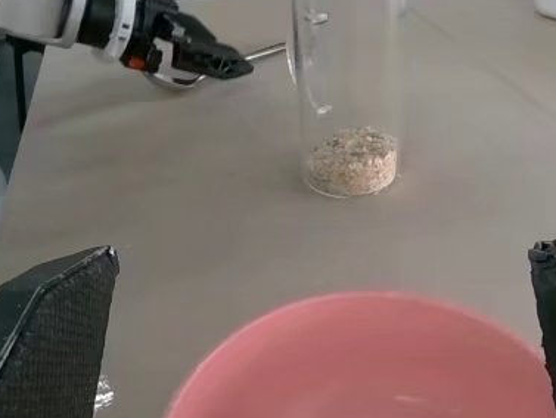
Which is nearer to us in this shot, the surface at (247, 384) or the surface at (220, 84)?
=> surface at (247, 384)
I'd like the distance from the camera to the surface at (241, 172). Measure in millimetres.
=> 372
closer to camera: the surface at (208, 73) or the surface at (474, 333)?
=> surface at (474, 333)
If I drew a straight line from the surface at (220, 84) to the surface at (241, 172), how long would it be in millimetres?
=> 132
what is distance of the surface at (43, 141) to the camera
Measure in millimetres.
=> 424
